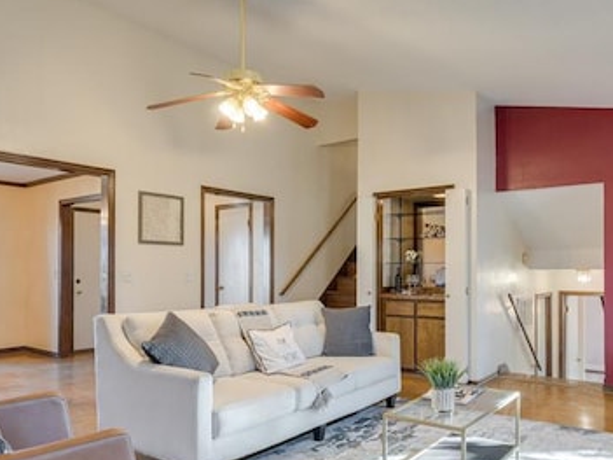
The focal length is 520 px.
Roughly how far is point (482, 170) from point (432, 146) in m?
0.59

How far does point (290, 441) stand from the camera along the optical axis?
3427 millimetres

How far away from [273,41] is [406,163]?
1.86m

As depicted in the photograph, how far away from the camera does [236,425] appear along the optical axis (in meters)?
2.86

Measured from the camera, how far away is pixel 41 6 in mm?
4560

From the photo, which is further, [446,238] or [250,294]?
[250,294]

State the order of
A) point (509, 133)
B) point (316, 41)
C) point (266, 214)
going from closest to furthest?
point (316, 41), point (509, 133), point (266, 214)

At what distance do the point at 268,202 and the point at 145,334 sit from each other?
3.40 metres

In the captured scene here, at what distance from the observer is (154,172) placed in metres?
5.37

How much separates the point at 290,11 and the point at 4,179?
5425 millimetres

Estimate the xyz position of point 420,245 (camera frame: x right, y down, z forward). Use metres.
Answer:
(1.38, 0.20, 6.16)

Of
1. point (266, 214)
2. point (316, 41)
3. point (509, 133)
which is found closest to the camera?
point (316, 41)

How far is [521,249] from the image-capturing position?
6151 mm

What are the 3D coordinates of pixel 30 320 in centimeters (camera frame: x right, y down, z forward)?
(-387, 131, 771)

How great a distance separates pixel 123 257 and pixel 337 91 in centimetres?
306

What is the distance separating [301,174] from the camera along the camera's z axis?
6935 millimetres

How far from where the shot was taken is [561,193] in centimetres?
520

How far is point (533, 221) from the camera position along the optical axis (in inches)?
227

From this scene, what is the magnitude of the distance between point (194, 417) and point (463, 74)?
360 cm

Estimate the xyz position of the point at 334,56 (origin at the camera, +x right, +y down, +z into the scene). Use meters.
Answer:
(0.28, -1.58, 4.91)

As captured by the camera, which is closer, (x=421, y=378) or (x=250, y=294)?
(x=421, y=378)

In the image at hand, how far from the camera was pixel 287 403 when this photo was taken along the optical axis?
3.14 m

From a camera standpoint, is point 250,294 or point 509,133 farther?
point 250,294
